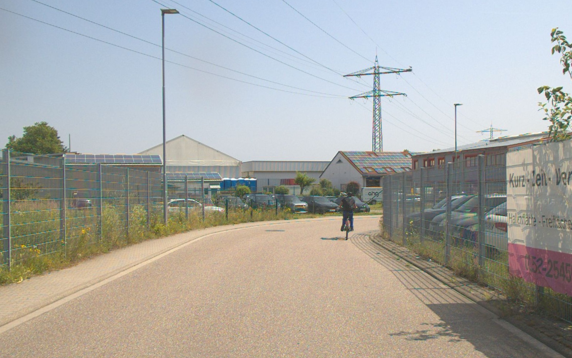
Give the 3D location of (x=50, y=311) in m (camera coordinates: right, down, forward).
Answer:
(-2.95, 1.58, 7.93)

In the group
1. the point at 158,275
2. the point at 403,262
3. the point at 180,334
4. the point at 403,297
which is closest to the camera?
the point at 180,334

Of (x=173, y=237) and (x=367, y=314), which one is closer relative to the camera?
(x=367, y=314)

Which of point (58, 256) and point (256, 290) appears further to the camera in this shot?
point (58, 256)

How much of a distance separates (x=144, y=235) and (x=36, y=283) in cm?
944

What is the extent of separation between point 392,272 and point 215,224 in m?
16.6

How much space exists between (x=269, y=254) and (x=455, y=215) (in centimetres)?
500

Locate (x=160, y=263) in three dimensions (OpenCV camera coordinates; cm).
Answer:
(-263, 170, 1318)

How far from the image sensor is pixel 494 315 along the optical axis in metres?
7.82

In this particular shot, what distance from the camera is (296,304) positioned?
338 inches

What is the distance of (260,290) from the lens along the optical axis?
31.9 feet

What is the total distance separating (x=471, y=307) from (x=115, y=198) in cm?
1121

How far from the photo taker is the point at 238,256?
14.9 metres

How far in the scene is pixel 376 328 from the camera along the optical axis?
7.08 metres

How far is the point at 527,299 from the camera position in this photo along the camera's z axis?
8.16 m

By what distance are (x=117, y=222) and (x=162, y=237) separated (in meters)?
4.21

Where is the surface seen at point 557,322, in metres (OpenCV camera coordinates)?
(3.17, 1.60, 7.13)

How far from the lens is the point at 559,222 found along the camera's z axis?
7351 mm

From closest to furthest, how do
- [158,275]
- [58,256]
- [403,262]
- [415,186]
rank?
[158,275], [58,256], [403,262], [415,186]

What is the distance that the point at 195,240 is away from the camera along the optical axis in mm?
19838

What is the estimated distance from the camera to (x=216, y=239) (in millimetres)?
20092

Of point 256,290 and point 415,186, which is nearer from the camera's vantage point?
point 256,290

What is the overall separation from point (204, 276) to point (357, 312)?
411 centimetres
